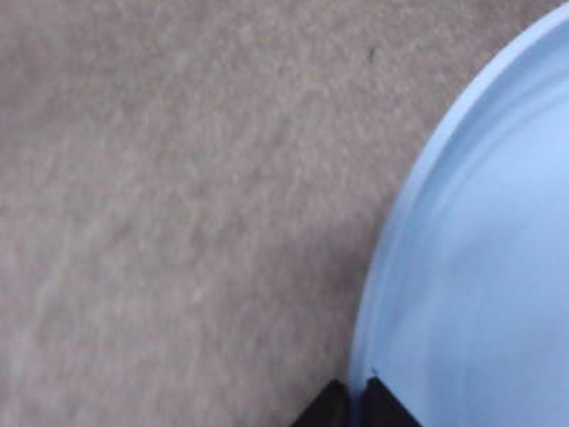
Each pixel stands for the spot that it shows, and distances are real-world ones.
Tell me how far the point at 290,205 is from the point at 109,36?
0.058 metres

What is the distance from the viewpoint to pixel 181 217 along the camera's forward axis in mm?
157

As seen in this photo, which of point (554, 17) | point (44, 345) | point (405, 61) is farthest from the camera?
point (405, 61)

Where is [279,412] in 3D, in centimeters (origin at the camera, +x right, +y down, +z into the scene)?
(-0.1, 4.9, 15.6)

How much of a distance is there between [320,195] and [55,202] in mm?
62

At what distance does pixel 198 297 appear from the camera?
6.14 inches

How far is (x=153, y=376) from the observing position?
0.152 metres

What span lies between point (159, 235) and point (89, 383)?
0.037 meters

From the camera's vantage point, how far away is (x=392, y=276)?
0.124 metres

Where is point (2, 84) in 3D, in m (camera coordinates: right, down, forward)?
(-0.063, -0.029, 0.155)

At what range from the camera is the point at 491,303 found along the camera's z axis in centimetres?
13.8

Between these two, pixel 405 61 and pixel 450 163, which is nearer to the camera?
pixel 450 163

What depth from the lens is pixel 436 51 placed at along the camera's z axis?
173mm

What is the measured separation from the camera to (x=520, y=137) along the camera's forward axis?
5.36 inches

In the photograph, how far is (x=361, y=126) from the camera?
16.7 centimetres

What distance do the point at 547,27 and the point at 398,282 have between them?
2.37 inches

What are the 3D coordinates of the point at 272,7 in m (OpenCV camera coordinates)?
(-0.003, -0.052, 0.167)

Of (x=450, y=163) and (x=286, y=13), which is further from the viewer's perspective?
(x=286, y=13)

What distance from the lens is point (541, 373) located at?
0.140m

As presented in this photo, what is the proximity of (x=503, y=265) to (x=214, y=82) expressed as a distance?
8.3cm

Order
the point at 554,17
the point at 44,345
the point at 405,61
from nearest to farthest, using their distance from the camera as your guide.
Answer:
the point at 554,17 → the point at 44,345 → the point at 405,61

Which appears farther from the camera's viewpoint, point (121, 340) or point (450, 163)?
point (121, 340)
